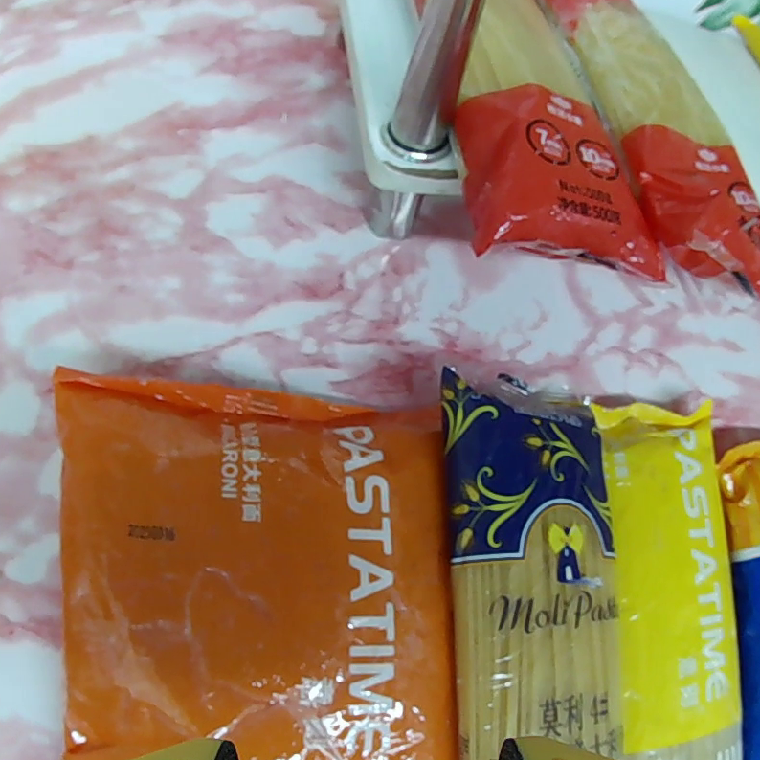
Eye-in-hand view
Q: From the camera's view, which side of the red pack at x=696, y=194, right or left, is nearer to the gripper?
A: Left.
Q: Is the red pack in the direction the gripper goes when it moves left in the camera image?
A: No.
